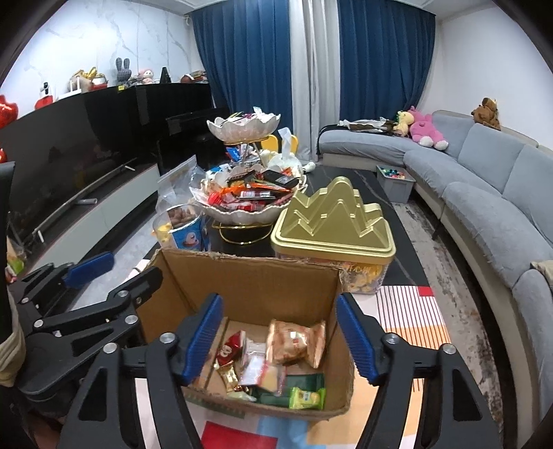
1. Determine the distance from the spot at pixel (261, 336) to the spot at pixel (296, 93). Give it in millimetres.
About 2502 millimetres.
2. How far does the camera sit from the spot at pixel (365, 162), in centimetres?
That's 163.3 centimetres.
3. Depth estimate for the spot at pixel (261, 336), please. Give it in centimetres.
30.1 centimetres from the camera.
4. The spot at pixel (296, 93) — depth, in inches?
Close to 79.6 inches.
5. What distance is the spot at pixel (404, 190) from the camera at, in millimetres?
About 1402 millimetres from the camera.
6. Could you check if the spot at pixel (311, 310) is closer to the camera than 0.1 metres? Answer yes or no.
no
